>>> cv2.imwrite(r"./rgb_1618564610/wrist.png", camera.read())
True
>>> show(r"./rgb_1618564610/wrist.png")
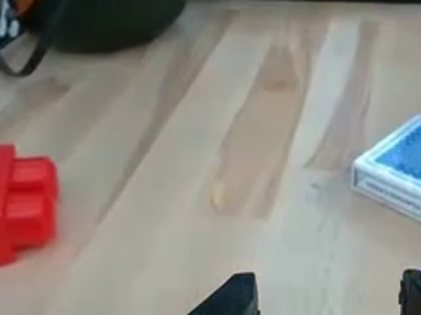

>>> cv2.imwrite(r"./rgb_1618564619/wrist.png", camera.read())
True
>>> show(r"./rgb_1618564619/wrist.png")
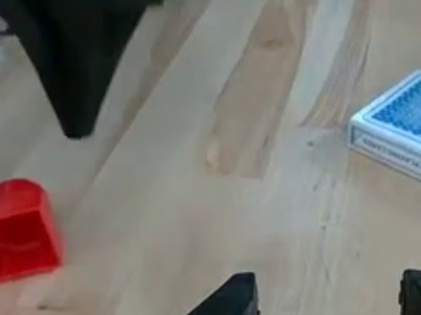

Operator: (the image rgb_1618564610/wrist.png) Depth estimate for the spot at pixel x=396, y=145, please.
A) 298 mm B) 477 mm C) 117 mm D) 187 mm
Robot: A) 298 mm
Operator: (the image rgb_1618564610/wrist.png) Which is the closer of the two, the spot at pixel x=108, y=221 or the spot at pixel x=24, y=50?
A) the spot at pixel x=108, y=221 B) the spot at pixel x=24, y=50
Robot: A) the spot at pixel x=108, y=221
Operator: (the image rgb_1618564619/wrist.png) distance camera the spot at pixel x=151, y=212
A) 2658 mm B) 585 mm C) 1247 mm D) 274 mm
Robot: D) 274 mm
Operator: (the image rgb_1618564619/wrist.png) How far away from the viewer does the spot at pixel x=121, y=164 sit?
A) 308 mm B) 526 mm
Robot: A) 308 mm
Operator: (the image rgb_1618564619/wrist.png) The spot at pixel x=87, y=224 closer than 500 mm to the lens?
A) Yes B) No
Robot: A) Yes
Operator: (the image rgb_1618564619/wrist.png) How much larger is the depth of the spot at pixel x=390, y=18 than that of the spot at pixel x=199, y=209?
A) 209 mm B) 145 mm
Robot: B) 145 mm
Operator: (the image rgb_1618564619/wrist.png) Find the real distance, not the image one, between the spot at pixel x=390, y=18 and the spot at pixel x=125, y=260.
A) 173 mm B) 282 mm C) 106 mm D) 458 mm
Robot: B) 282 mm
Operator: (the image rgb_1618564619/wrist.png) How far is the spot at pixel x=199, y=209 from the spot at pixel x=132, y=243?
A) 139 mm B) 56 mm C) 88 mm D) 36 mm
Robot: D) 36 mm
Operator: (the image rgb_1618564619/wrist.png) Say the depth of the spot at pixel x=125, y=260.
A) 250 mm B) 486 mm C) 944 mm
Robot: A) 250 mm
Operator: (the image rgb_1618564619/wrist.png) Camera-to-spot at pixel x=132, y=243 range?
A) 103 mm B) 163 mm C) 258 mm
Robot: C) 258 mm
